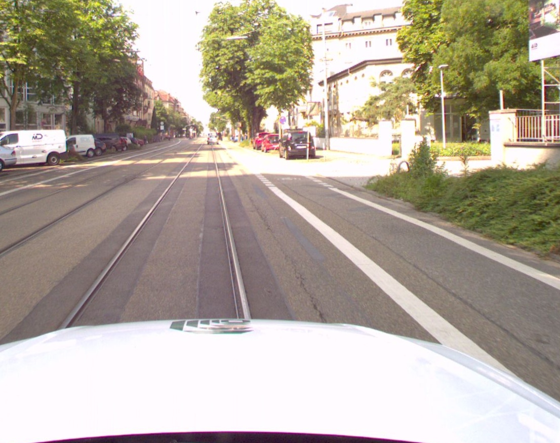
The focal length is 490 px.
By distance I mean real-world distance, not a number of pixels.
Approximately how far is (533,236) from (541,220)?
0.84ft

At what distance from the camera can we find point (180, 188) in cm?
1339

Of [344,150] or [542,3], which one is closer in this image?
[542,3]

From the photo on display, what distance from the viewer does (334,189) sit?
45.7ft

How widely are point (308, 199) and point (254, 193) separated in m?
1.49

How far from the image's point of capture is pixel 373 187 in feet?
46.6

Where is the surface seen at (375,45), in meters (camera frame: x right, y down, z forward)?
(13.74, -25.71, 72.31)

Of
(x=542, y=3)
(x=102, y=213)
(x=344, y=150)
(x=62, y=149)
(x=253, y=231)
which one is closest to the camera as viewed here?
(x=253, y=231)

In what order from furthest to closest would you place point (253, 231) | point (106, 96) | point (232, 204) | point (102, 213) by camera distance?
point (106, 96), point (232, 204), point (102, 213), point (253, 231)

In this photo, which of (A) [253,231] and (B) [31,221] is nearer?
(A) [253,231]

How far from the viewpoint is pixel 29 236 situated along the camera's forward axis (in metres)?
7.11

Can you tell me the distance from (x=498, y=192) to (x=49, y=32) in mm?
23719

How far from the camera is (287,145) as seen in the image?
91.9ft

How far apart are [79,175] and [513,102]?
26.8m

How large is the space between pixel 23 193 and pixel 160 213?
5.50m

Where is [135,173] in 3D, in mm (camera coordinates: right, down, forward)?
(-5676, -1824, 18514)

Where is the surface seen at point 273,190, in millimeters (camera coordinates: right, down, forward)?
(-269, -834, 13272)

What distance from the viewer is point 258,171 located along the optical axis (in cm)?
1964

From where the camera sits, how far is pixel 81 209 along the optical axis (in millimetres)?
9726

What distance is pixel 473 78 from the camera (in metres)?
27.4

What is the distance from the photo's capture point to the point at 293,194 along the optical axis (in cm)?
1240

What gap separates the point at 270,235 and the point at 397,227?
2168 millimetres

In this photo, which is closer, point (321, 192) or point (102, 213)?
point (102, 213)
